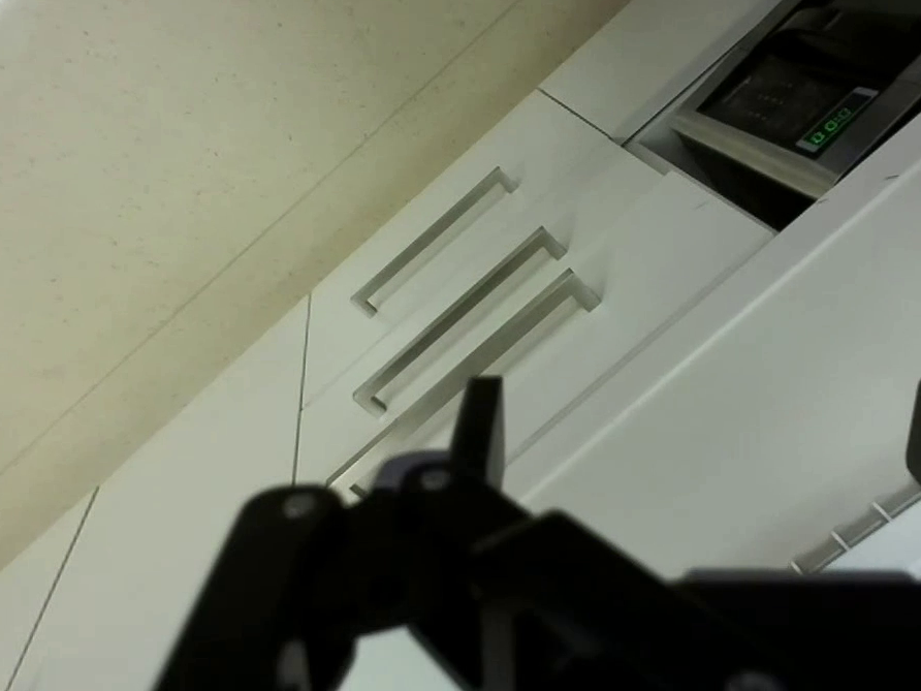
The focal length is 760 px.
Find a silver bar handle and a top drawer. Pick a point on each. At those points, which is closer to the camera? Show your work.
Silver bar handle: pixel (569, 286), depth ≈ 53.0 cm
Top drawer: pixel (541, 139), depth ≈ 96.9 cm
Depths: 53.0 < 96.9
Closer: silver bar handle
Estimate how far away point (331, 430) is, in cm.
76.4
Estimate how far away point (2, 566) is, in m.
1.35
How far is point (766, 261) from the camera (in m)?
0.45
